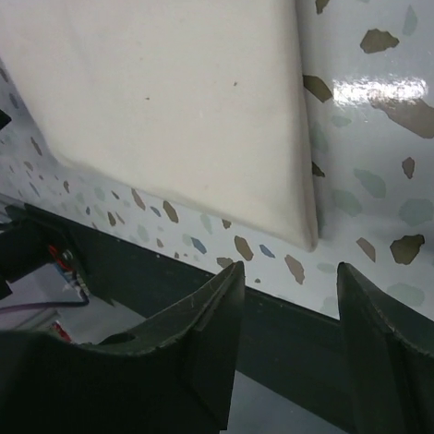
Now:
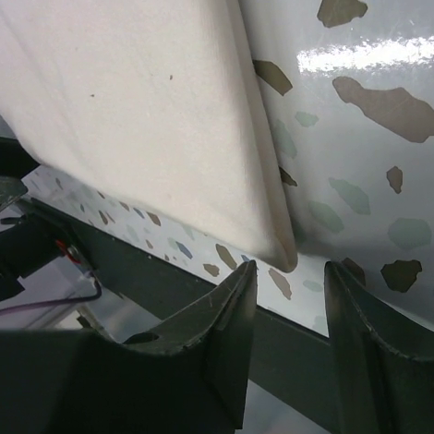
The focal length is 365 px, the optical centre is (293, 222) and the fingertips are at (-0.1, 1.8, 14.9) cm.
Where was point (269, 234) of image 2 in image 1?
[301, 215]
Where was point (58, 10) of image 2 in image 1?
[130, 29]
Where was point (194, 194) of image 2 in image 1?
[233, 183]
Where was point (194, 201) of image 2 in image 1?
[232, 191]
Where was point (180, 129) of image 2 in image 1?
[232, 127]
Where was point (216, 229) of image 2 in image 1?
[249, 216]
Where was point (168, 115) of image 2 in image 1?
[223, 115]
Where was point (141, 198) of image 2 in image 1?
[177, 189]
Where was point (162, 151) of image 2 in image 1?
[209, 147]
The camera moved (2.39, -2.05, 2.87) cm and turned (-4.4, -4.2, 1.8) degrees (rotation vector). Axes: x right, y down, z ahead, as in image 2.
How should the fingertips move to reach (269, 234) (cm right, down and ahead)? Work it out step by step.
Same point in image 1: (301, 215)
Lens distortion: small
Without the rotation = (301, 215) rotated by (4.4, 4.2, -1.8) degrees = (327, 186)
Disparity in x = 327 - 269 = 58 px
Pixels from centre = 327 - 293 = 34 px
Depth = (focal length * move right - pixels from centre * move ahead) / disparity = (365 * 2.39 - 34 * 2.87) / 58 = (872.35 - 97.58) / 58 = 774.77 / 58 = 13.4 cm
Right of the camera = (x - centre x) * depth / focal length = (269 - 293) * 13.4 / 365 = -0.9 cm
Down from the camera = (y - centre y) * depth / focal length = (234 - 222) * 13.4 / 365 = 0.4 cm
From the fingertips = (right, down, depth) - fingertips = (-0.9, 0.4, 13.4) - (-0.1, 1.8, 14.9) = (-0.8, -1.4, -1.5) cm
Between the fingers? no
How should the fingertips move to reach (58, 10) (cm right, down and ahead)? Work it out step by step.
Same point in image 1: (130, 29)
Lens distortion: small
Without the rotation = (130, 29) rotated by (4.4, 4.2, -1.8) degrees = (148, 3)
Disparity in x = 148 - 58 = 90 px
Pixels from centre = 148 - 293 = -145 px
Depth = (focal length * move right - pixels from centre * move ahead) / disparity = (365 * 2.39 - (-145) * 2.87) / 90 = (872.35 - (-416.15)) / 90 = 1288.5 / 90 = 14.3 cm
Right of the camera ~ -9.4 cm
Down from the camera ~ -8.5 cm
From the fingertips = (right, down, depth) - fingertips = (-9.4, -8.5, 14.3) - (-0.1, 1.8, 14.9) = (-9.3, -10.3, -0.6) cm
Between the fingers? no
